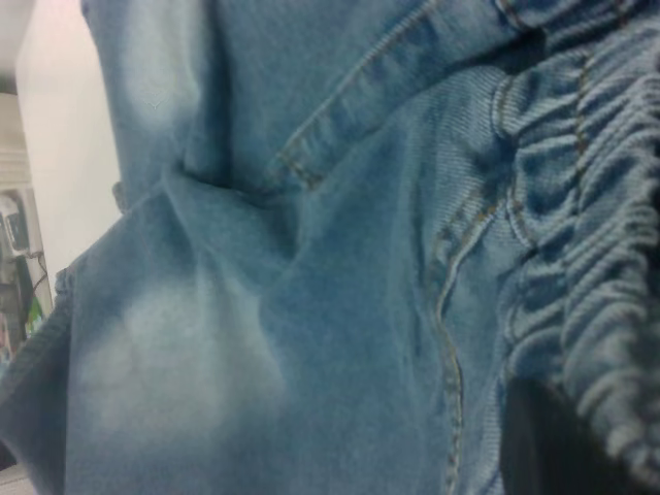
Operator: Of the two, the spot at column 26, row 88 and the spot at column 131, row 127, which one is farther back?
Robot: From the camera's viewpoint, the farther of the spot at column 26, row 88 and the spot at column 131, row 127 is the spot at column 26, row 88.
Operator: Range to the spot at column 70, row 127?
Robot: From the lens, the spot at column 70, row 127 is about 68.7 centimetres away.
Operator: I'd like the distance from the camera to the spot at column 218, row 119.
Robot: Looking through the camera, the spot at column 218, row 119 is about 32.5 centimetres away.
